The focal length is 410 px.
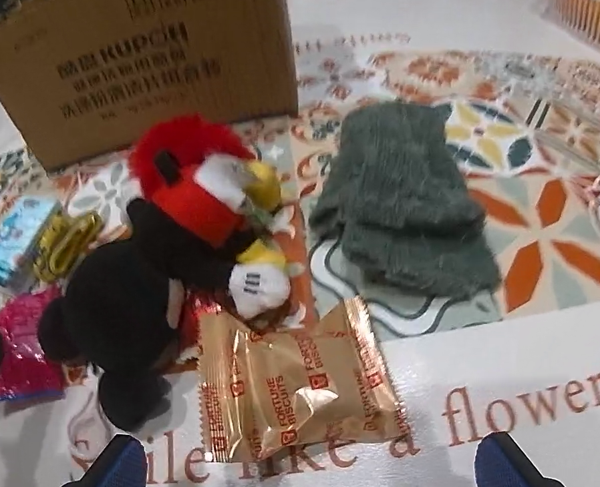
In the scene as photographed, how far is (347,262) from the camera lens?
218 mm

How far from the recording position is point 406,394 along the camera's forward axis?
169mm

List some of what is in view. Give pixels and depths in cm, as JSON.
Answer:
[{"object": "gold biscuit packet", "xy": [296, 387], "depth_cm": 14.8}]

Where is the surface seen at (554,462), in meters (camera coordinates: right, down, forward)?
(0.114, 0.092, 0.138)

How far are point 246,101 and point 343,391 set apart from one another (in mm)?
229

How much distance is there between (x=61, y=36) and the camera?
8.96 inches

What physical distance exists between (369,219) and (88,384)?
170mm

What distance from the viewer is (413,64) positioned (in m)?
0.350

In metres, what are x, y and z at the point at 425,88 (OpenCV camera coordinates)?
(0.103, -0.135, 0.321)

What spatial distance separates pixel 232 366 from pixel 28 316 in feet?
0.466

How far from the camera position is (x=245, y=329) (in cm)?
16.4

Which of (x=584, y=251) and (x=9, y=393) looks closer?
(x=9, y=393)

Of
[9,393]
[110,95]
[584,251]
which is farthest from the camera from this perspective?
[110,95]

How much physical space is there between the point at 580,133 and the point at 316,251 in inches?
9.60

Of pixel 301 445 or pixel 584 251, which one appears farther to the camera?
pixel 584 251

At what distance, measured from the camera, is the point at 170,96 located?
28.5 cm

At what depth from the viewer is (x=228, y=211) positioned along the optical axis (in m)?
0.183

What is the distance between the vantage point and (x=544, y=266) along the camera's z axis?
20.1 cm
